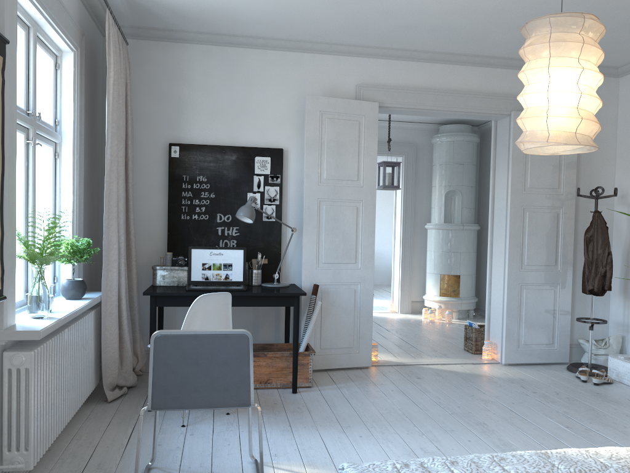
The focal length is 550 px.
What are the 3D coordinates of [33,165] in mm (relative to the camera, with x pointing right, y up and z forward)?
(-1580, 455, 3062)

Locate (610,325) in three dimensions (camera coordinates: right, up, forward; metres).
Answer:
(2.88, -0.77, 5.32)

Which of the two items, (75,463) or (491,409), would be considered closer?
(75,463)

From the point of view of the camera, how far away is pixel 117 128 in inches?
150

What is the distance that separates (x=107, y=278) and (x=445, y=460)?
2.86 meters

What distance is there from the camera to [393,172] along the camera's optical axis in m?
6.31

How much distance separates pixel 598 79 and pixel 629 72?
3513 mm

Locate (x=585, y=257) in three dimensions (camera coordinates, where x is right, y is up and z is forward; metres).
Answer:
(2.40, -0.10, 4.84)

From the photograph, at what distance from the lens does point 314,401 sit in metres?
3.89

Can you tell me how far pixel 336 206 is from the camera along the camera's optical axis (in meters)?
4.69

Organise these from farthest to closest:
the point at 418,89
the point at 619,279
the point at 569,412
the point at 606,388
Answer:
1. the point at 619,279
2. the point at 418,89
3. the point at 606,388
4. the point at 569,412

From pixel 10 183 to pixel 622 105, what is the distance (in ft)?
17.1

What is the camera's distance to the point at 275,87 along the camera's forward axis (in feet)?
15.4

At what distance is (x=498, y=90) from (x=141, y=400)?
404cm

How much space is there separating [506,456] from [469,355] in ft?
13.4

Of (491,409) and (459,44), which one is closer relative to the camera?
(491,409)

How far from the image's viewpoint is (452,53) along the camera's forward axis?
4840 millimetres

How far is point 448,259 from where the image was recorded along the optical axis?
7.62 meters

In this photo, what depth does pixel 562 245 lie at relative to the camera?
5118 millimetres

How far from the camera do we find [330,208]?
467cm

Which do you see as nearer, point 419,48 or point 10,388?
point 10,388

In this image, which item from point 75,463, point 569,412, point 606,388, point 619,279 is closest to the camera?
point 75,463

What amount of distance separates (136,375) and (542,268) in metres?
3.72
